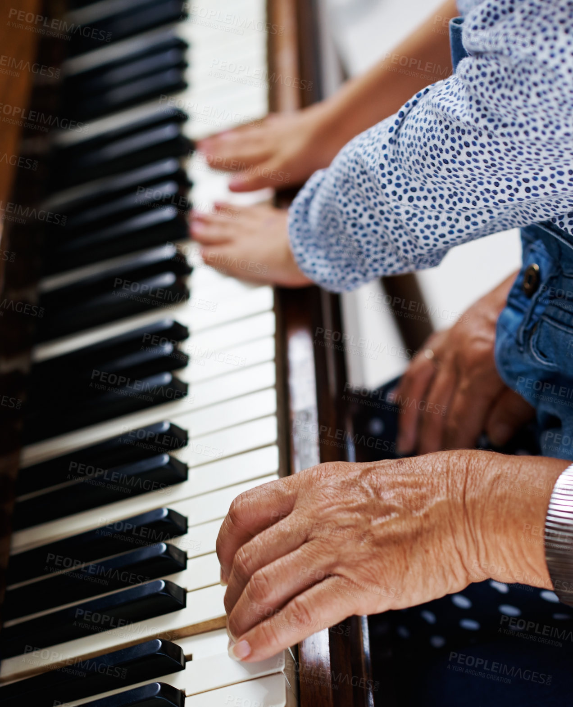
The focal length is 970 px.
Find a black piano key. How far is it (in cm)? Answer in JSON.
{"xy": [95, 579], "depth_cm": 48.4}
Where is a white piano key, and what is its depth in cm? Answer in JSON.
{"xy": [140, 505], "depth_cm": 50.5}
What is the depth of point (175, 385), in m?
0.537
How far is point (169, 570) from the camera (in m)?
0.475
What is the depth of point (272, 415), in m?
0.513
